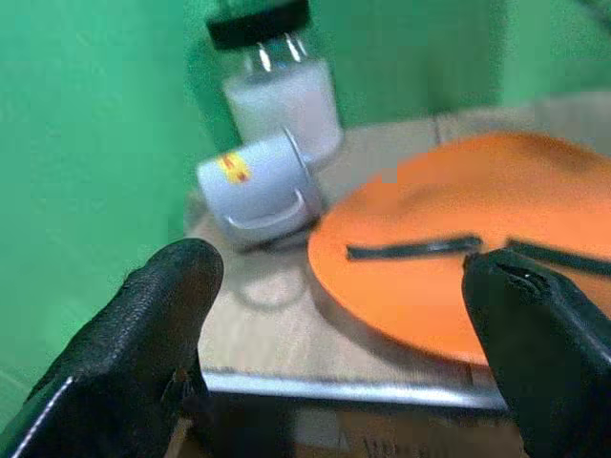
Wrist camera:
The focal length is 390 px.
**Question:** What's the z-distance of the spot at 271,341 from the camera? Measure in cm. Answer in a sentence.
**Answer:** The distance from the camera to the spot at 271,341 is 27.1cm.

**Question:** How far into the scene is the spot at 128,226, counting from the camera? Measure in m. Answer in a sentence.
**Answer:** From the lens, the spot at 128,226 is about 0.311m away.

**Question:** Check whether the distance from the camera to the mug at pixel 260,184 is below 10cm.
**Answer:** no

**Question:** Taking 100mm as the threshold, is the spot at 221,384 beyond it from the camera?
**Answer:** yes

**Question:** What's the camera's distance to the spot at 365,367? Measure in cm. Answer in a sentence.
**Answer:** The range from the camera to the spot at 365,367 is 23.8cm.

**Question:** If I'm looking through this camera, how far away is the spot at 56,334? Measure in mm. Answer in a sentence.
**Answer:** The spot at 56,334 lies at roughly 258mm from the camera.

